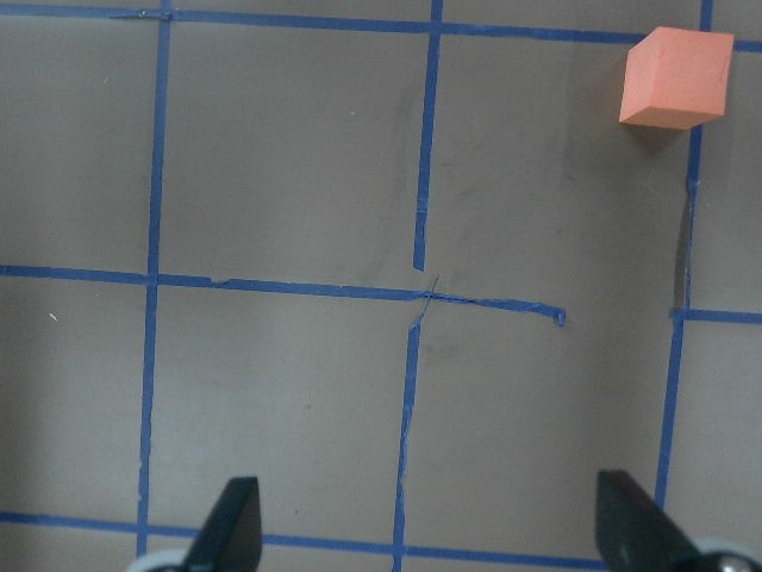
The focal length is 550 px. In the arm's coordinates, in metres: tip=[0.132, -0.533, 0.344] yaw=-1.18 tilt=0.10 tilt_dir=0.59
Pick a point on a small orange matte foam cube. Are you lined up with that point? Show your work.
Small orange matte foam cube: pixel (675, 76)
Going straight down, the gripper lands at: (408, 348)
Error right in the picture ≈ 0.211 m
Error up in the picture ≈ 0.216 m
Picture right, in the arm's axes = (cos(yaw), sin(yaw)) = (cos(-1.18), sin(-1.18)) = (0.381, -0.925)
Picture up, in the arm's axes = (-sin(yaw), cos(yaw)) = (0.925, 0.381)
Move = error right × picture right + error up × picture up = 0.211 × (0.381, -0.925) + 0.216 × (0.925, 0.381) = (0.280, -0.113) m
New position = tip + move = (0.132, -0.533) + (0.280, -0.113) = (0.412, -0.646) m
Distance to move = √(0.280² + (-0.113)²) = 0.302 m
Lined up (within 0.02 m)? 0.302 ≥ 0.02, so no
